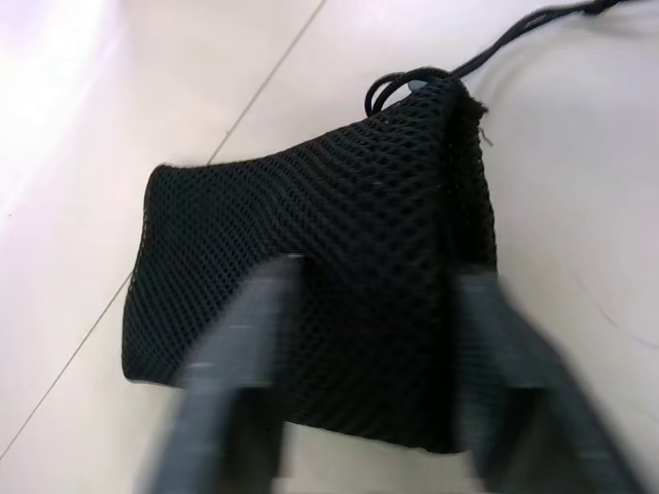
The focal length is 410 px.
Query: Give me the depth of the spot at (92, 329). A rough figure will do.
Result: 19 centimetres
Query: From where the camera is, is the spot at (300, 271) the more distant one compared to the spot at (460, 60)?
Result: nope
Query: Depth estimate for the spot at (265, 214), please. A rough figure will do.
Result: 14 centimetres
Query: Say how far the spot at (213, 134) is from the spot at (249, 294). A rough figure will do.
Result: 12 centimetres
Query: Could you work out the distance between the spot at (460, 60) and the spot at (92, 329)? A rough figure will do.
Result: 19 centimetres
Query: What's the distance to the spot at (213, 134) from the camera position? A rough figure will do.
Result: 18 centimetres
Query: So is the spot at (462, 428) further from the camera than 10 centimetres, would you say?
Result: nope
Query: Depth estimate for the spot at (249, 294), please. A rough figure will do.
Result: 8 centimetres
